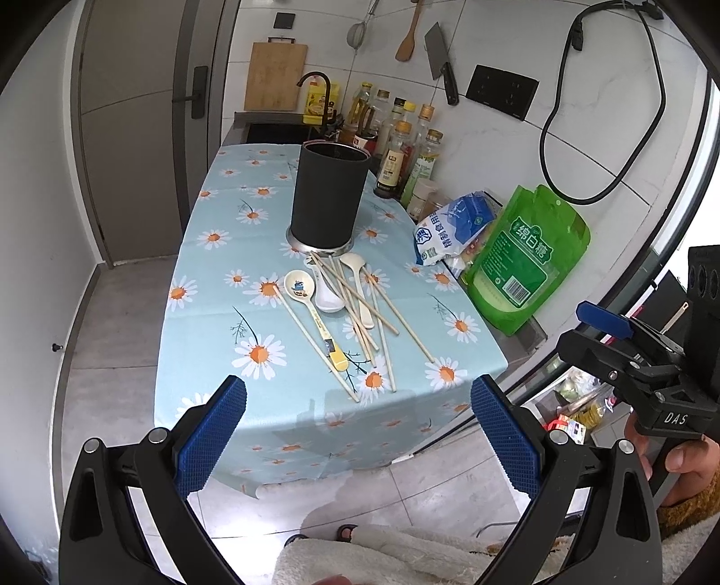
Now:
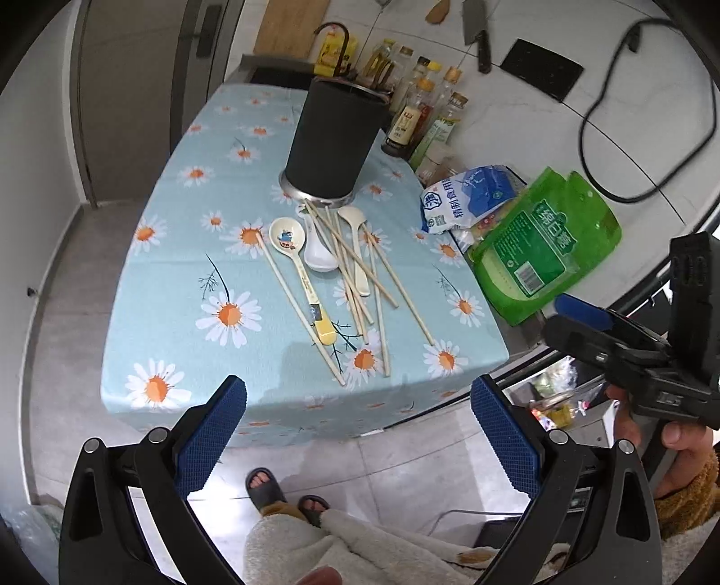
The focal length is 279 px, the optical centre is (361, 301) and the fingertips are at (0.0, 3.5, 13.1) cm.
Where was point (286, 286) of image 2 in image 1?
[303, 327]
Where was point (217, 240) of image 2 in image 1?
[241, 294]
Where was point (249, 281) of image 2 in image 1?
[272, 326]
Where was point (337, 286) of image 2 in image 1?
[345, 323]
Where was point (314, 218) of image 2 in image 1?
[320, 268]
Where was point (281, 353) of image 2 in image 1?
[304, 382]
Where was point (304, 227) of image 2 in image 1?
[313, 276]
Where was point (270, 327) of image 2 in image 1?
[293, 361]
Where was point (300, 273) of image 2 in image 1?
[313, 315]
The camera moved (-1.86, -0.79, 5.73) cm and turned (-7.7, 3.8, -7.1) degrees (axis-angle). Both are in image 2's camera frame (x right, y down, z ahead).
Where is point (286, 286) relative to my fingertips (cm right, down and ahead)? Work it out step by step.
Match in image 1: (303, 327)
Lens distortion: small
Without the rotation = (303, 327) rotated by (7.7, -3.8, 7.1) degrees = (283, 281)
Parallax in y = 281 − 286 = -5 px, too small to triangulate
Estimated depth ≈ 27.6 cm
Right of the camera ≈ -7.7 cm
Down from the camera ≈ -1.5 cm
Offset = (right, down, depth) − fingertips = (-7.7, -1.5, 27.6) − (0.0, 3.5, 13.1) = (-7.7, -5.0, 14.5) cm
Between the fingers? no
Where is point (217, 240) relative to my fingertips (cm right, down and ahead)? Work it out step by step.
Match in image 1: (241, 294)
Lens distortion: too large to triangulate
Estimated depth ≈ 27.8 cm
Right of the camera ≈ -16.2 cm
Down from the camera ≈ -6.8 cm
Offset = (right, down, depth) − fingertips = (-16.2, -6.8, 27.8) − (0.0, 3.5, 13.1) = (-16.2, -10.3, 14.7) cm
Between the fingers? no
